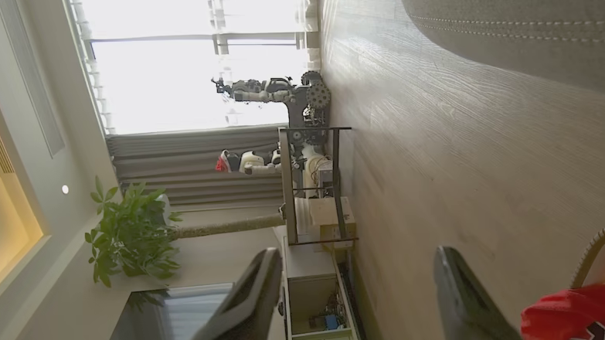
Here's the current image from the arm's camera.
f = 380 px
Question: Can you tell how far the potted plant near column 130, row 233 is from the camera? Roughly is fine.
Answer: Roughly 373 centimetres

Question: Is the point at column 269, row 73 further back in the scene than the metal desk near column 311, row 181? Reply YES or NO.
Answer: YES

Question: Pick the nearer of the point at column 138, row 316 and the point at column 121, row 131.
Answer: The point at column 138, row 316

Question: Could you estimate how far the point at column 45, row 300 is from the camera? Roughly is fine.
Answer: Roughly 332 centimetres

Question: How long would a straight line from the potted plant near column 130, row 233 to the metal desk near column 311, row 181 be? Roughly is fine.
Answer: Roughly 179 centimetres

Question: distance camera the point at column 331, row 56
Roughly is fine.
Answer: Roughly 308 centimetres

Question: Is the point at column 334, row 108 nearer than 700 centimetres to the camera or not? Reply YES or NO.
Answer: YES

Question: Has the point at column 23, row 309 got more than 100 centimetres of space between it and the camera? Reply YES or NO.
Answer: YES

